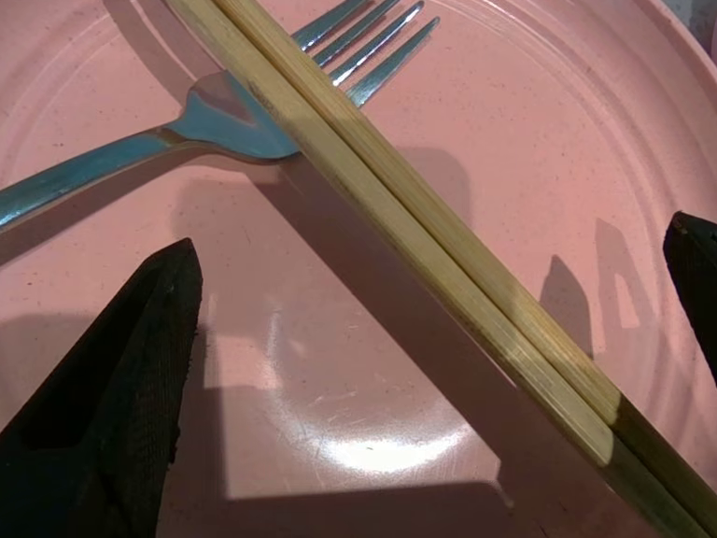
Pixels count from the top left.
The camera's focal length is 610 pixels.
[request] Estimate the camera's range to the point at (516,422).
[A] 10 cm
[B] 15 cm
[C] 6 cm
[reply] [B] 15 cm
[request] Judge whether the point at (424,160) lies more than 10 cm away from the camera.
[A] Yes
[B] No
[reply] [A] Yes
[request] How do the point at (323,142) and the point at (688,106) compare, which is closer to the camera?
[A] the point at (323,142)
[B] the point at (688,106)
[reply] [A] the point at (323,142)
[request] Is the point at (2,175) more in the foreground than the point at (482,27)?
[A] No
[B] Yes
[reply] [B] Yes
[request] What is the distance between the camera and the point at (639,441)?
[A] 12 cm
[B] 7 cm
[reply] [A] 12 cm
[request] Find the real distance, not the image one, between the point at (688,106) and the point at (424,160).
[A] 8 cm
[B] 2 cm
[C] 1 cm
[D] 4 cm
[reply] [A] 8 cm
